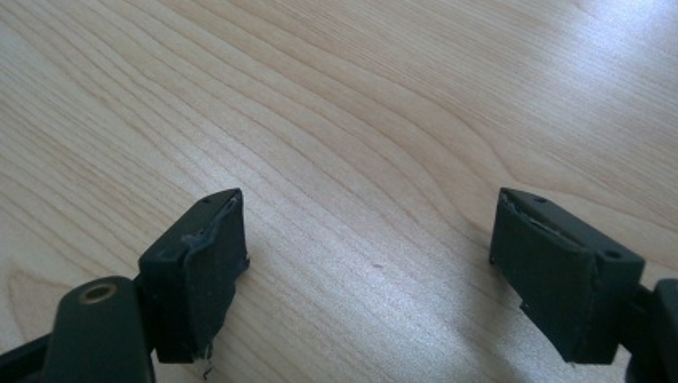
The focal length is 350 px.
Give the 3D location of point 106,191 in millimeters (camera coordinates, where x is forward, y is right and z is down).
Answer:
(116, -78, 0)

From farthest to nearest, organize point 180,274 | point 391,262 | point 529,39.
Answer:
point 529,39 > point 391,262 > point 180,274

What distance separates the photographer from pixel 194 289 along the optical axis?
64 millimetres

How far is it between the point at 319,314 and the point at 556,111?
11.7cm

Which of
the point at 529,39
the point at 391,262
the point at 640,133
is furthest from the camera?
the point at 529,39

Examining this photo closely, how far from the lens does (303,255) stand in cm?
10.6

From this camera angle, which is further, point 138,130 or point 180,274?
point 138,130

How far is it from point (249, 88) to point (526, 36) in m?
0.123

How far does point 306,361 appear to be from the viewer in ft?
0.303

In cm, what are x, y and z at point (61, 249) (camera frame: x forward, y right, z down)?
(10.7, -8.5, 1.8)

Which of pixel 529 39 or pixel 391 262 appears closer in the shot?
pixel 391 262

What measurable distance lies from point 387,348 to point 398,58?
11.3 centimetres

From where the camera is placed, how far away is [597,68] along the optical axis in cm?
14.4

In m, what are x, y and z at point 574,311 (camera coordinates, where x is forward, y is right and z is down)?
(0.063, 0.043, 0.022)

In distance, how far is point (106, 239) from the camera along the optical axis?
0.355ft

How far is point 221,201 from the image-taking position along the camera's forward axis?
0.273 feet

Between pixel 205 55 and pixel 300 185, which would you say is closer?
pixel 300 185

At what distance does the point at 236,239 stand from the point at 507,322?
0.077 m

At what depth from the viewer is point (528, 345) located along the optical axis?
0.309 feet

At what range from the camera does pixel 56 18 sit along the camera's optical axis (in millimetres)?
160

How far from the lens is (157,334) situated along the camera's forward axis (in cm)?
6.5

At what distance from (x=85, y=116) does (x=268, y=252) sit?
92 millimetres
